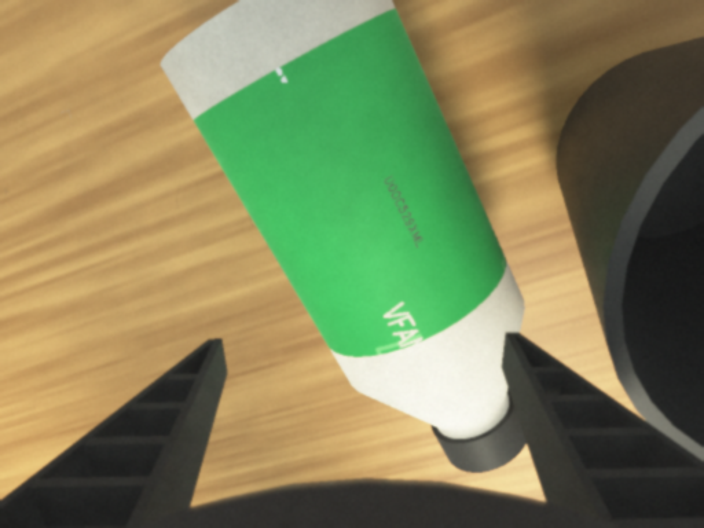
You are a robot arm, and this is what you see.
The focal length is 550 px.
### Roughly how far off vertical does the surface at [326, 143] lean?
79 degrees

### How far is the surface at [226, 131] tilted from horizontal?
32 degrees

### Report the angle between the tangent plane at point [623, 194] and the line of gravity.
8 degrees

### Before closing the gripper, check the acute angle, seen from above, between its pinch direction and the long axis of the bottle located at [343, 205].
64 degrees

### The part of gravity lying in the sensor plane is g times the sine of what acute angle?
25 degrees

